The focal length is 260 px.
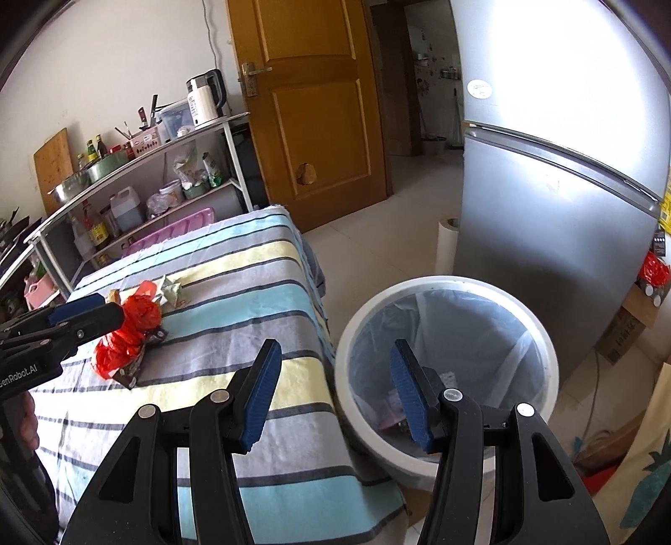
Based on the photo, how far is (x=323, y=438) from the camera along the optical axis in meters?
0.15

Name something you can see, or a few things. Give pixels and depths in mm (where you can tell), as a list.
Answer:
- silver fridge (565, 167)
- metal shelf rack (138, 176): 1027 mm
- white bin (544, 347): 203 mm
- wooden door (318, 105): 1091 mm

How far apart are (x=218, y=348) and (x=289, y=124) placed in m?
1.19

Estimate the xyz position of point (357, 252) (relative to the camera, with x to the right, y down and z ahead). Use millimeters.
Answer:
(111, -138, 1216)

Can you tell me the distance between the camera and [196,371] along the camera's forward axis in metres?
0.21

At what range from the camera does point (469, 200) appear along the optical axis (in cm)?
54.3

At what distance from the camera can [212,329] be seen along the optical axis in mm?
246

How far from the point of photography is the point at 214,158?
121.0cm

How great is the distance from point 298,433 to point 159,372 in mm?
162

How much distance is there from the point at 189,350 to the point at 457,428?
24.9 cm

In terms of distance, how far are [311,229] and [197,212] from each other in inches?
25.18

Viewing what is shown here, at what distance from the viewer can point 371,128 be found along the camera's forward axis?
1312 mm

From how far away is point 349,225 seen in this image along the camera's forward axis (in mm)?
1434

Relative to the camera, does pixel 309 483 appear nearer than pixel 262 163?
Yes

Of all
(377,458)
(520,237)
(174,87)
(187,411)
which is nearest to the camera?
(187,411)

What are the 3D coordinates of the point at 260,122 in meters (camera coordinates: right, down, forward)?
(-0.341, -0.741, 1.001)

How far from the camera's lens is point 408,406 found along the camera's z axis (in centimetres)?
8.7

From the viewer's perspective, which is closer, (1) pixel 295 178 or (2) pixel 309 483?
(2) pixel 309 483
